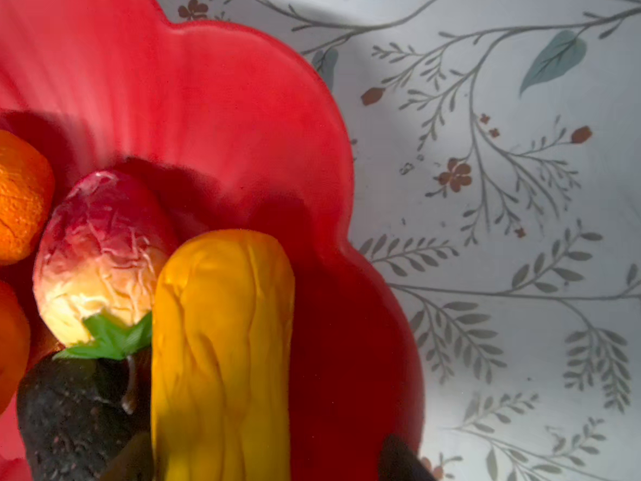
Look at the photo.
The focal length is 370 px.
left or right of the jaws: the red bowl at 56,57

Left for the red bowl at 56,57.

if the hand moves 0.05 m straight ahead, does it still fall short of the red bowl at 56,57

yes

